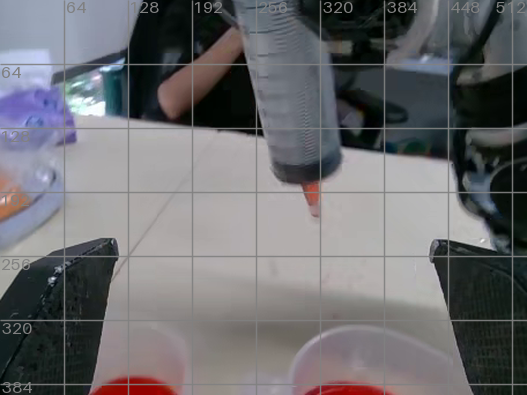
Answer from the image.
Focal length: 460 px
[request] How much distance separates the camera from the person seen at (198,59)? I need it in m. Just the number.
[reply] 0.998
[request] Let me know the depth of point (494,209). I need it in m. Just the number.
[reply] 0.335
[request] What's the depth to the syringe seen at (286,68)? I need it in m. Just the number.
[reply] 0.254
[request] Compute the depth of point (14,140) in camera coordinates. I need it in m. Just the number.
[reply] 0.511
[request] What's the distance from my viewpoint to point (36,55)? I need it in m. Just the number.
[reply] 0.663
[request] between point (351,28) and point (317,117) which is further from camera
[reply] point (317,117)
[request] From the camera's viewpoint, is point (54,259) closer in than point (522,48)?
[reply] Yes
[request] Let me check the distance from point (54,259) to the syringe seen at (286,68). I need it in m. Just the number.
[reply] 0.201
